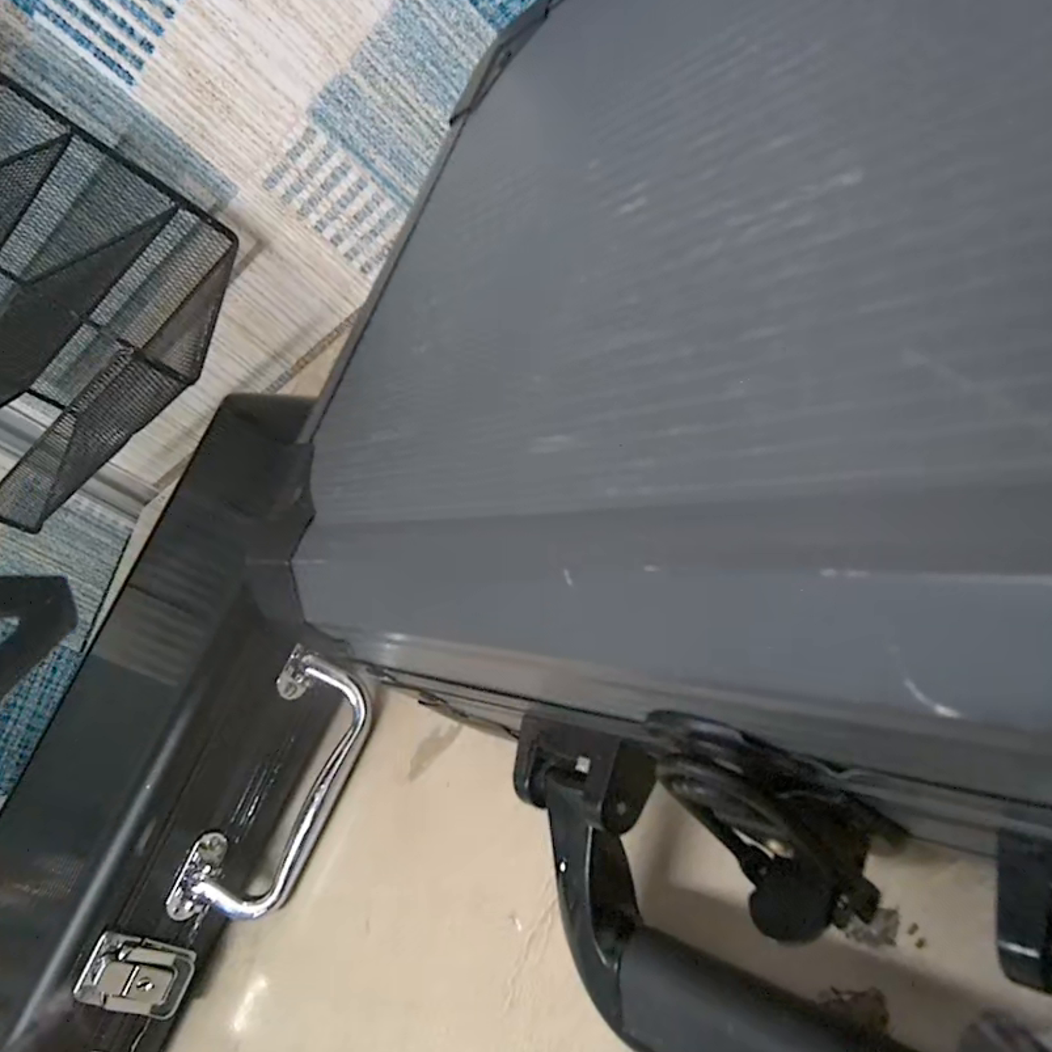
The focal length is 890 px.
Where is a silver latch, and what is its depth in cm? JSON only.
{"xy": [134, 979], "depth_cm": 36.3}
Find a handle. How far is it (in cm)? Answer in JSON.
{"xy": [299, 853], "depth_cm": 36.8}
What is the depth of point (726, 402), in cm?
13.3
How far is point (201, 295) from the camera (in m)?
0.622
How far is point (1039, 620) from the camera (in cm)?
8.7
